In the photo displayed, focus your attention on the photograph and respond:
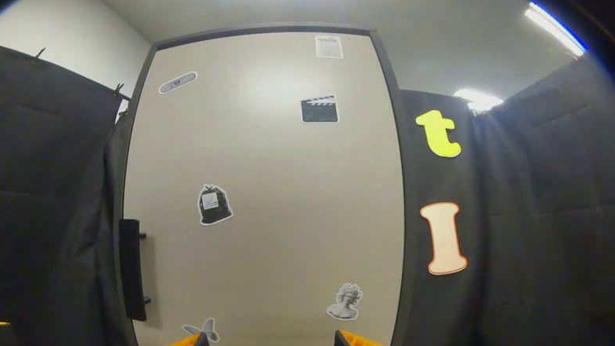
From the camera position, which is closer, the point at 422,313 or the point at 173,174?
the point at 173,174

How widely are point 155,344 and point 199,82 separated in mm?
438

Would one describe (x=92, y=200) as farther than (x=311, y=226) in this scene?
Yes

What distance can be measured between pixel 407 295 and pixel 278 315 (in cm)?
16.0

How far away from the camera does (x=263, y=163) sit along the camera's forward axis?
11.51 inches

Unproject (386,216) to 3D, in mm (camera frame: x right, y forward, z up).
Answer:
(92, 276, -53)

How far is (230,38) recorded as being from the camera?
13.86 inches

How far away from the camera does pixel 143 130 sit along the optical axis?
0.31 m

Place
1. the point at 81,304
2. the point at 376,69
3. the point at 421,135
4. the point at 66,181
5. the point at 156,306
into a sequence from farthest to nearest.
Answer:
the point at 421,135
the point at 66,181
the point at 81,304
the point at 376,69
the point at 156,306

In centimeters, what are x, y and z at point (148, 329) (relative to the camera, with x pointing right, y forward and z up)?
(-21.7, 22.9, -23.6)

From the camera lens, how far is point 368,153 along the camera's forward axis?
29.5 cm

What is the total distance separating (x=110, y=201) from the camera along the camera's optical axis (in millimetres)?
838

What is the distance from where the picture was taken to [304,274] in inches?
10.25

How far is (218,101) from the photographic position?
31.7 cm

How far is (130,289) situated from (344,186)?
298mm

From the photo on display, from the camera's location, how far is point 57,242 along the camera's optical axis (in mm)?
550

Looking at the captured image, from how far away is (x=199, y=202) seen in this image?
0.28 meters

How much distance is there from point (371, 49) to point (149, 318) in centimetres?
55.2

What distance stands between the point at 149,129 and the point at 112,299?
0.85 metres

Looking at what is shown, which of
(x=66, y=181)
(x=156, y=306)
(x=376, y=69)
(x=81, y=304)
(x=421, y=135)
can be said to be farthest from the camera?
(x=421, y=135)

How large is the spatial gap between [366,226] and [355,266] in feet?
0.17

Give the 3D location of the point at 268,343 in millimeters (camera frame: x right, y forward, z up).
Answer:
(-41, 236, -231)

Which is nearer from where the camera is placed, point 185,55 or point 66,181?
point 185,55
